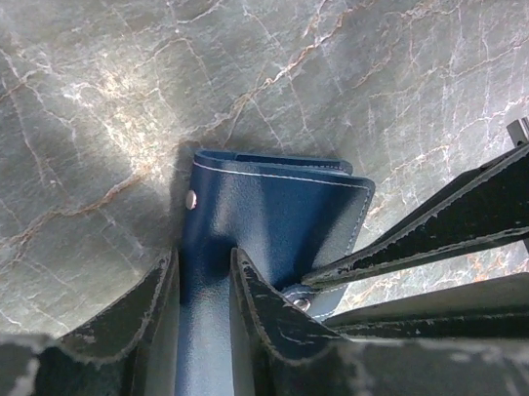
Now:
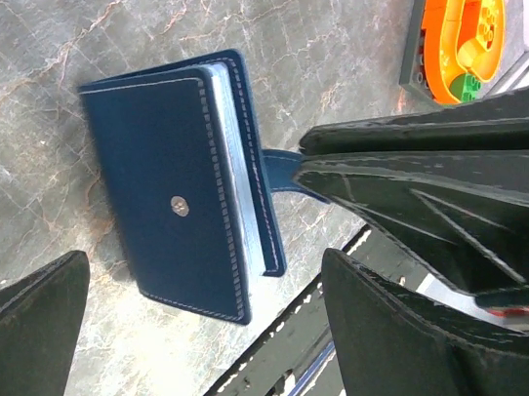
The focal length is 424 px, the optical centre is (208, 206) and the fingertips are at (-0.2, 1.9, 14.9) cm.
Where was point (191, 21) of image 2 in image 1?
[390, 74]
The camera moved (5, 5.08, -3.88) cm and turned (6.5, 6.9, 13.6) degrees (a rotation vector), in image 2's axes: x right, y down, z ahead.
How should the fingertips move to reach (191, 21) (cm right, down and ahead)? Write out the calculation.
Same point in image 1: (390, 74)
Lens distortion: small
With the camera's turn undone = (390, 74) rotated by (-6.5, -6.9, -13.6) degrees = (300, 99)
Shift in x = 300 - 191 = 109 px
Pixels from centre = 300 - 208 = 92 px
Depth = (focal length * move right - pixels from centre * move ahead) / shift = (424 * 5 - 92 * (-3.88)) / 109 = (2120 - (-356.96)) / 109 = 2476.96 / 109 = 22.7 cm
Right of the camera = (x - centre x) * depth / focal length = (191 - 208) * 22.7 / 424 = -0.9 cm
Down from the camera = (y - centre y) * depth / focal length = (21 - 206) * 22.7 / 424 = -9.9 cm
Offset = (right, down, depth) - fingertips = (-0.9, -9.9, 22.7) - (-0.2, 1.9, 14.9) = (-0.7, -11.8, 7.8) cm
Between the fingers? no
